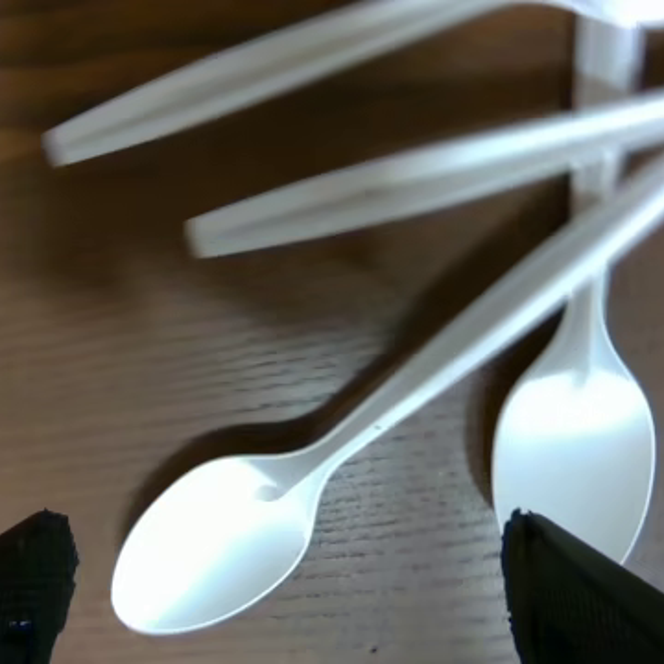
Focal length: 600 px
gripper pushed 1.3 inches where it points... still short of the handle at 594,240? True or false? true
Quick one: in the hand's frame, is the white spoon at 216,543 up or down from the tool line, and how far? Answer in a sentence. The gripper's vertical error to the white spoon at 216,543, expressed in its own frame, is 1.7 inches down.
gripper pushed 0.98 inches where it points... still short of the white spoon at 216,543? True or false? true
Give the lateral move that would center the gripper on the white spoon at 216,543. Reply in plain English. 0.6 inches to the left to line up with the white spoon at 216,543.
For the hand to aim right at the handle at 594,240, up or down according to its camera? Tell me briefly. Up.
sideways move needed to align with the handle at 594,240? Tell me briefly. For the handle at 594,240: 2.6 inches to the right.
